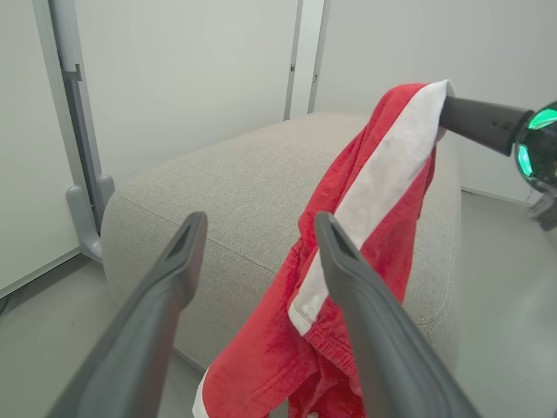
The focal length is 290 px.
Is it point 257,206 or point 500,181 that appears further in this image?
point 500,181

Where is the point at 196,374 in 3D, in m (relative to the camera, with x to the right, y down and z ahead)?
(-0.154, 0.312, 0.533)

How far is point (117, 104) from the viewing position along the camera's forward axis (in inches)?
25.98

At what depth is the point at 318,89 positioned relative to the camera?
4.612ft

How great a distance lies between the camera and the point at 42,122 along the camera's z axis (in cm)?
53.0

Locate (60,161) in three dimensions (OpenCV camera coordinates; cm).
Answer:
(-47.1, -10.4, 58.5)

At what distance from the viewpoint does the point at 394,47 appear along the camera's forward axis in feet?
3.72

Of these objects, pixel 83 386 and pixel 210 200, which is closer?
pixel 83 386

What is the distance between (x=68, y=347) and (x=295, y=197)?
55.2cm

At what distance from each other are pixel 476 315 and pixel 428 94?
30.60 inches

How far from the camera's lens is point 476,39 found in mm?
999

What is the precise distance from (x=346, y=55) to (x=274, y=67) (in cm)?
32.7

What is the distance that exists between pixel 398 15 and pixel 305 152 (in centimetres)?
92.0

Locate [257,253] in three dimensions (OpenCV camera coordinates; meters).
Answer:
(-0.025, 0.053, 0.340)

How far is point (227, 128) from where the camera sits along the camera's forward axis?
3.565 feet

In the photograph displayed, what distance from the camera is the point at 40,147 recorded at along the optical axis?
54.1 centimetres

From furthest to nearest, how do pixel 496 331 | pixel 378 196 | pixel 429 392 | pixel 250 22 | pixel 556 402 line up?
pixel 250 22, pixel 496 331, pixel 556 402, pixel 378 196, pixel 429 392

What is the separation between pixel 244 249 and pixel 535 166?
10.81 inches

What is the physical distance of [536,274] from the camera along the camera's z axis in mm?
890

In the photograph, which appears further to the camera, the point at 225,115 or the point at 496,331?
the point at 225,115

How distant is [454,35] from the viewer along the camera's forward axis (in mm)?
1024

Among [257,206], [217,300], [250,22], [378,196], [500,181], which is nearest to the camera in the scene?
[378,196]

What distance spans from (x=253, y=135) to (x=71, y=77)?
407 millimetres
